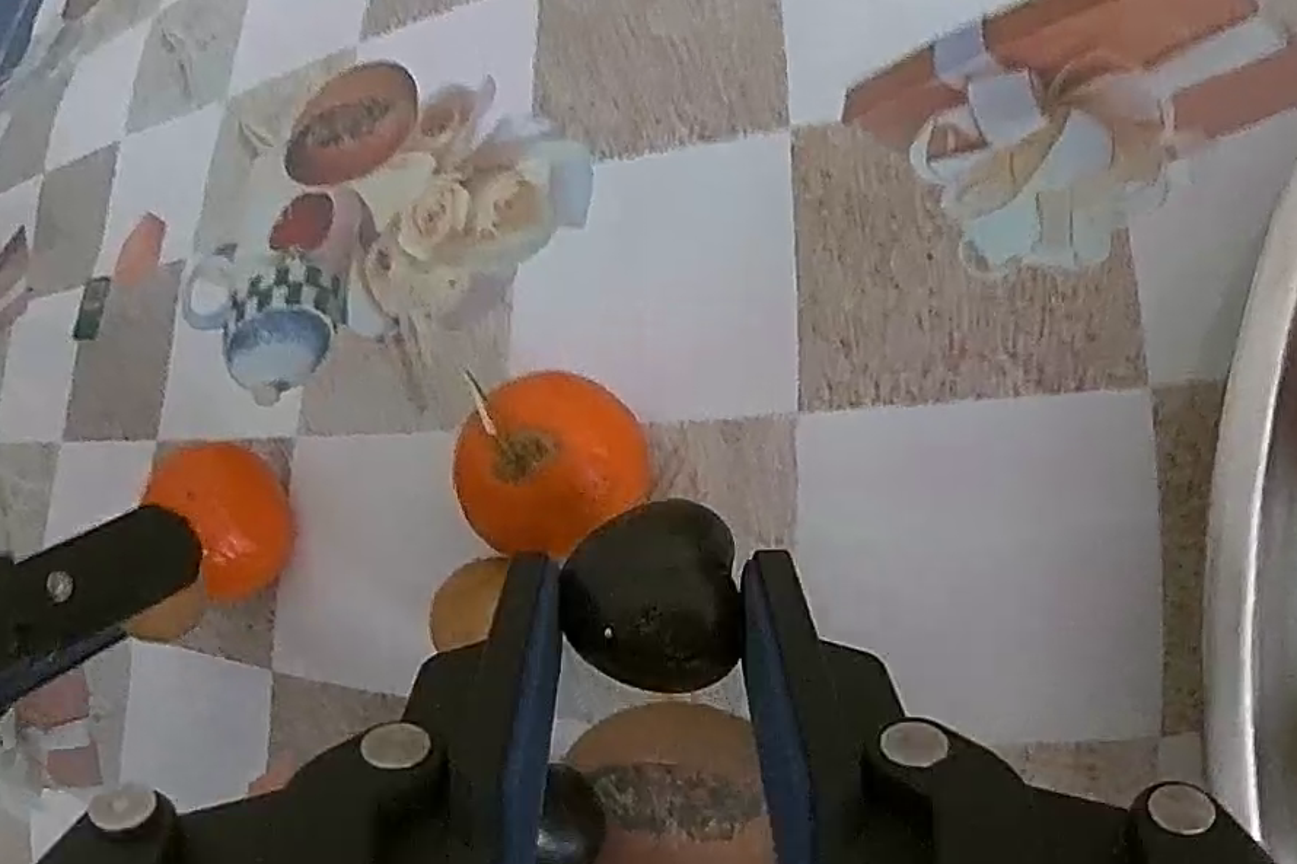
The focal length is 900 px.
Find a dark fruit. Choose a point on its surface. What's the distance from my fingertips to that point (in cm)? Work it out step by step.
Where the fingertips would meet: pixel (647, 596), depth: about 12.9 cm
Dark fruit: pixel (647, 580), depth: about 11.5 cm
Forward = object depth - fingertip depth = 11.5 - 12.9 = -1.4 cm
Right of the fingertips: about 0.0 cm
Down from the fingertips: about -0.6 cm
Straight-line distance = sqrt(forward^2 + right^2 + down^2) = sqrt((-1.4)^2 + 0.0^2 + (-0.6)^2) = 1.5 cm
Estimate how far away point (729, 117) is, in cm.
18.9
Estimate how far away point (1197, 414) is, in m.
0.133
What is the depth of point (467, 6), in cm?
23.7
